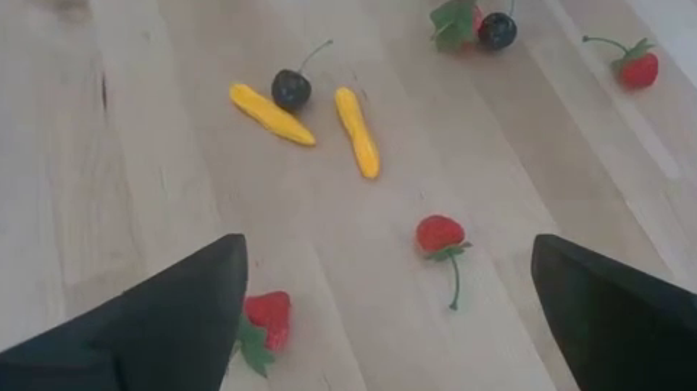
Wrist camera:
The camera depth at the spot at pixel [465, 2] is 31.0 cm.
The distance between the lens and the spot at pixel [668, 209] is 28.4 cm.
Comparing the spot at pixel [197, 297] and the spot at pixel [449, 148], the more distant object is the spot at pixel [449, 148].
